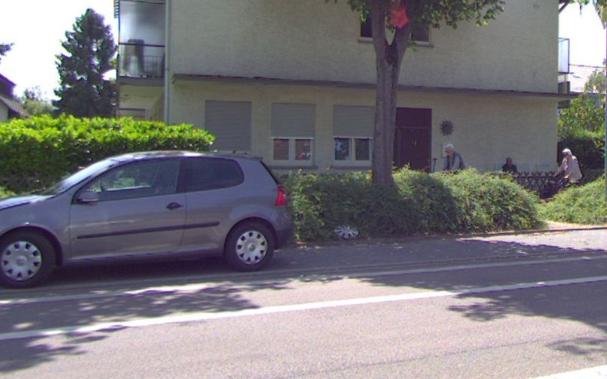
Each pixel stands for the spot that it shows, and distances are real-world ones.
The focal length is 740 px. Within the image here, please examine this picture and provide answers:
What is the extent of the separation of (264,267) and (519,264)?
3355 mm

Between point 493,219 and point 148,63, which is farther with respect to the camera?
point 148,63

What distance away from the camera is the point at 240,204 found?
9.68 m

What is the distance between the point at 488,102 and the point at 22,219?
656 inches

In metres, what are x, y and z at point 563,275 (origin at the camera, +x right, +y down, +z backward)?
(3.09, 0.99, -8.51)

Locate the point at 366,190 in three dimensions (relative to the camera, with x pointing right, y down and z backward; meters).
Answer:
(1.13, 0.02, -13.26)

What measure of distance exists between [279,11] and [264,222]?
1205 cm

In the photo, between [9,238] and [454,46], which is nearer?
[9,238]

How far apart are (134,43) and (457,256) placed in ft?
44.7

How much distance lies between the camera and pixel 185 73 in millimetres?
19208

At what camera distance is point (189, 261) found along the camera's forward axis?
1017 cm

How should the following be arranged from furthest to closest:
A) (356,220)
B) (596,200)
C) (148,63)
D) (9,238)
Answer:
(148,63) > (596,200) > (356,220) > (9,238)

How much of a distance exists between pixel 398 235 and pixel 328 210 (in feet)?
4.14

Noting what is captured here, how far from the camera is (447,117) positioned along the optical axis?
22245 mm

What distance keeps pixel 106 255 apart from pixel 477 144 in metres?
15.5

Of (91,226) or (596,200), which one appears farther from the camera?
(596,200)

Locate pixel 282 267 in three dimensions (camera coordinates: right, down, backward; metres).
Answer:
(-0.23, 0.97, -9.82)

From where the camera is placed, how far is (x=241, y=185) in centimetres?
981

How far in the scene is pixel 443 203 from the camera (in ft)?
44.7

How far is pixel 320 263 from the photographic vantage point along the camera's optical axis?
33.0 feet

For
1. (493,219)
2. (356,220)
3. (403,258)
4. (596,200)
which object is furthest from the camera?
(596,200)

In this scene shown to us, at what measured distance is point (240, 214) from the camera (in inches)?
394

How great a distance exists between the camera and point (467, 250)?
11013mm
